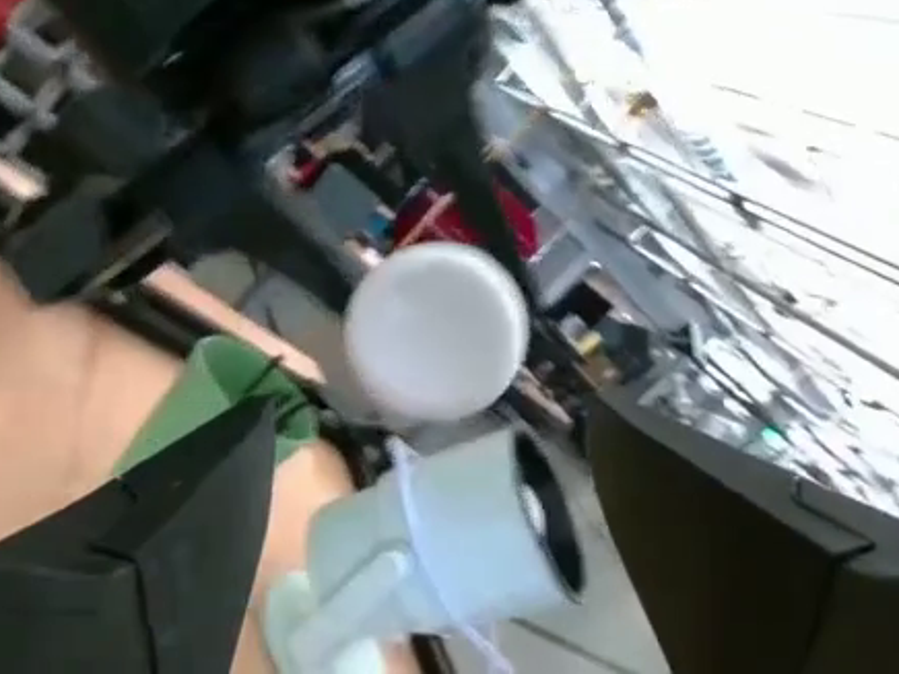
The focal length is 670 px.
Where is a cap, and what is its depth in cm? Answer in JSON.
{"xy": [431, 334], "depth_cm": 11.7}
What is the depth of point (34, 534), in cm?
6.2
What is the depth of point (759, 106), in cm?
419.7
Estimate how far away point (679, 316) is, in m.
5.137
